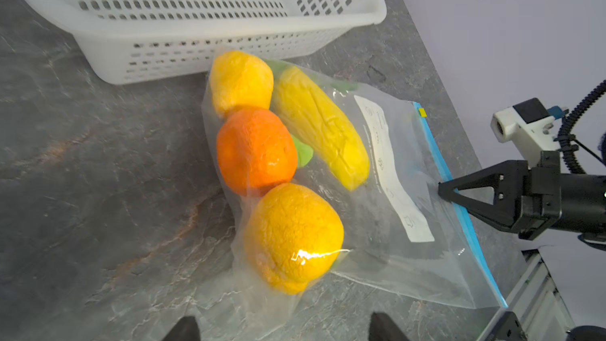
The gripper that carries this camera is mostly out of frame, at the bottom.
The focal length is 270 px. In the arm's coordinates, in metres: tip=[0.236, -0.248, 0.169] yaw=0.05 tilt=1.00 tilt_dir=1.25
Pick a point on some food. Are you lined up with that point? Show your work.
Food: pixel (294, 230)
Spot straight below the gripper: (180, 323)
Offset right in the picture ≈ 0.038 m
Offset up in the picture ≈ 0.049 m
Picture right, in the arm's axes = (cos(yaw), sin(yaw)) = (cos(0.05), sin(0.05)) = (0.999, 0.050)
Picture up, in the arm's axes = (-sin(yaw), cos(yaw)) = (-0.050, 0.999)
Move = offset right × picture right + offset up × picture up = 0.038 × (0.999, 0.050) + 0.049 × (-0.050, 0.999) = (0.036, 0.051) m
New position = tip + move = (0.236, -0.248) + (0.036, 0.051) = (0.272, -0.197) m
Length of the move = √(0.036² + 0.051²) = 0.062 m
Lined up (within 0.02 m)? 0.062 ≥ 0.02, so no
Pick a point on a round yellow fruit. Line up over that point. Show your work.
Round yellow fruit: pixel (240, 74)
Spot straight below the gripper: (180, 323)
Offset right in the picture ≈ 0.002 m
Offset up in the picture ≈ 0.165 m
Picture right, in the arm's axes = (cos(yaw), sin(yaw)) = (cos(0.05), sin(0.05)) = (0.999, 0.050)
Picture up, in the arm's axes = (-sin(yaw), cos(yaw)) = (-0.050, 0.999)
Move = offset right × picture right + offset up × picture up = 0.002 × (0.999, 0.050) + 0.165 × (-0.050, 0.999) = (-0.006, 0.165) m
New position = tip + move = (0.236, -0.248) + (-0.006, 0.165) = (0.230, -0.083) m
Length of the move = √((-0.006)² + 0.165²) = 0.165 m
Lined up before the move (within 0.02 m)? 0.165 ≥ 0.02, so no
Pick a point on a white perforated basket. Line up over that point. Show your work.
White perforated basket: pixel (149, 1)
Spot straight below the gripper: (180, 323)
Offset right in the picture ≈ -0.077 m
Offset up in the picture ≈ 0.284 m
Picture right, in the arm's axes = (cos(yaw), sin(yaw)) = (cos(0.05), sin(0.05)) = (0.999, 0.050)
Picture up, in the arm's axes = (-sin(yaw), cos(yaw)) = (-0.050, 0.999)
Move = offset right × picture right + offset up × picture up = -0.077 × (0.999, 0.050) + 0.284 × (-0.050, 0.999) = (-0.091, 0.280) m
New position = tip + move = (0.236, -0.248) + (-0.091, 0.280) = (0.145, 0.032) m
Length of the move = √((-0.091)² + 0.280²) = 0.294 m
Lined up before the move (within 0.02 m)? 0.294 ≥ 0.02, so no
